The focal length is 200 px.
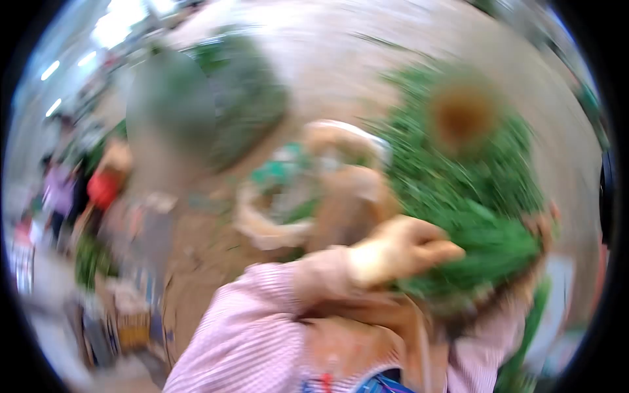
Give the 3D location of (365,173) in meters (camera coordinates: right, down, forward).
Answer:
(0.103, -0.046, 0.352)

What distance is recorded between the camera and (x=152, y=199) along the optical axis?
3.263 ft

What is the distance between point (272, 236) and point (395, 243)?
47.3 centimetres

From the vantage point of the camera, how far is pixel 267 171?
804 mm

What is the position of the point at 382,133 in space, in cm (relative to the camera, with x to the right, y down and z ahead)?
(31.6, -27.8, 78.6)

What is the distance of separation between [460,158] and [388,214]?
1.887ft

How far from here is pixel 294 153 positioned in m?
0.841

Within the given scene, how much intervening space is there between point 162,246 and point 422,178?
4.282 ft

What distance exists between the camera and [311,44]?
42.78 inches

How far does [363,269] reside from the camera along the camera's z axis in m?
0.228

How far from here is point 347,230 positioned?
35.1 centimetres

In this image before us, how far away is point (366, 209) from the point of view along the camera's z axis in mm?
325

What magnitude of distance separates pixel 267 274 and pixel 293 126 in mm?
770

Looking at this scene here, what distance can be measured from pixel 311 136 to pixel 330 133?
3.46 inches

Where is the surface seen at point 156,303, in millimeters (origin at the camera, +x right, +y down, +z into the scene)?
(-908, 627, 811)

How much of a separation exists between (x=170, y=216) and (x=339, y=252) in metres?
1.049

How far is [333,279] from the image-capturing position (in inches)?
9.48

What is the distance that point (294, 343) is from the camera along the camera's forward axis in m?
0.178
